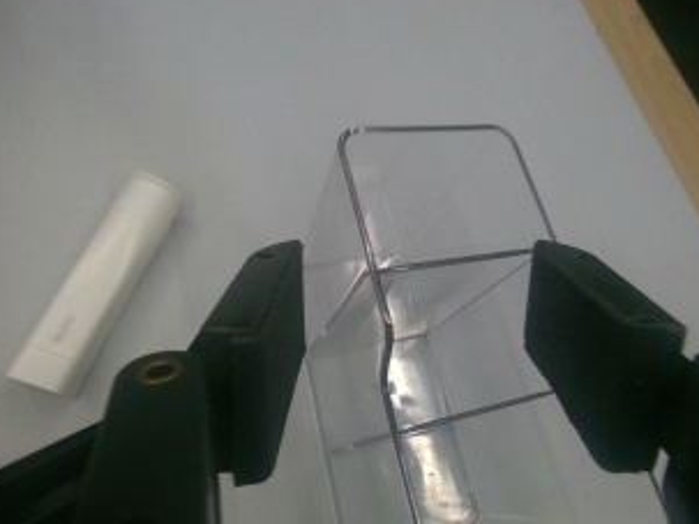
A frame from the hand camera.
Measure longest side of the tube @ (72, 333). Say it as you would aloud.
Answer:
three inches
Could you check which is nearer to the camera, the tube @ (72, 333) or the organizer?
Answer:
the tube
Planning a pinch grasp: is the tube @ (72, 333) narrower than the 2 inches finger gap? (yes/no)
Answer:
yes
